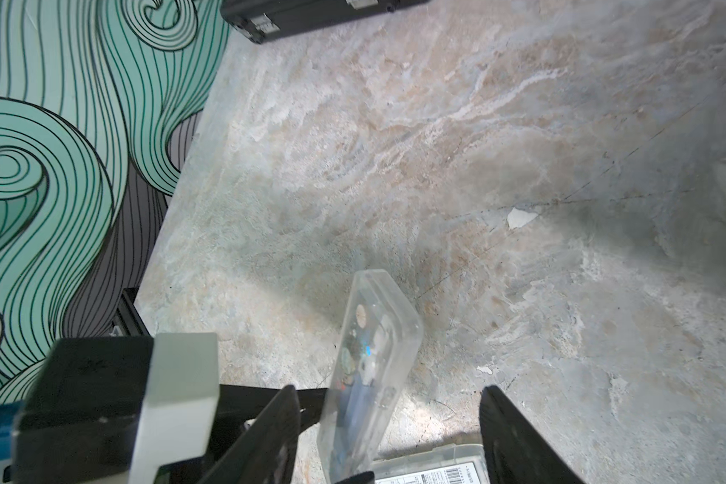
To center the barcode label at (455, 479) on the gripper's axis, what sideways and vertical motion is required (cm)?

Before approaching the barcode label at (455, 479), the arm must first move 5 cm right and 15 cm down.

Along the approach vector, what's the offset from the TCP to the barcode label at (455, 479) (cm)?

Ignoring sideways offset, the barcode label at (455, 479) is ahead of the fingertips along the gripper's pointing direction by 5 cm.

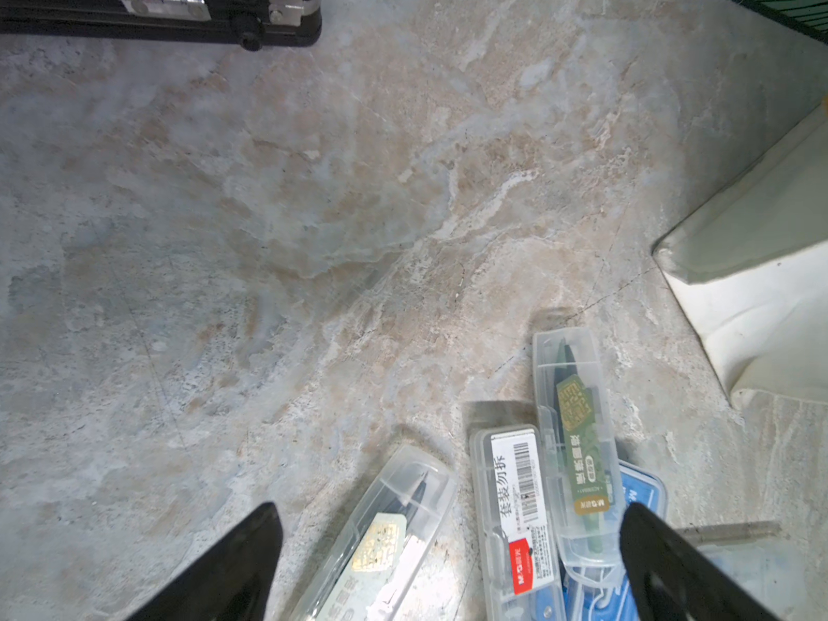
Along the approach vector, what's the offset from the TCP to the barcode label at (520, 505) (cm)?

Ignoring sideways offset, the barcode label at (520, 505) is ahead of the fingertips along the gripper's pointing direction by 7 cm.

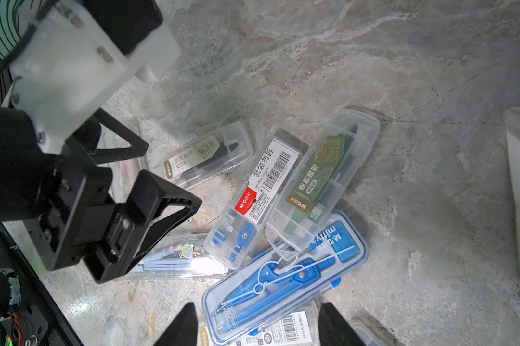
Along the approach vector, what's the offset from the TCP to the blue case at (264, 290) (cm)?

Ignoring sideways offset, the blue case at (264, 290) is ahead of the fingertips along the gripper's pointing direction by 8 cm.

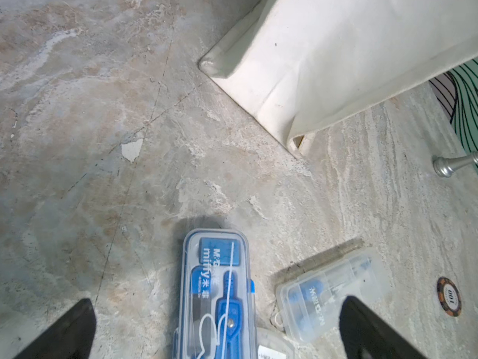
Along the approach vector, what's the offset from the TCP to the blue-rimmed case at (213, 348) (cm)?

Ignoring sideways offset, the blue-rimmed case at (213, 348) is ahead of the fingertips along the gripper's pointing direction by 3 cm.

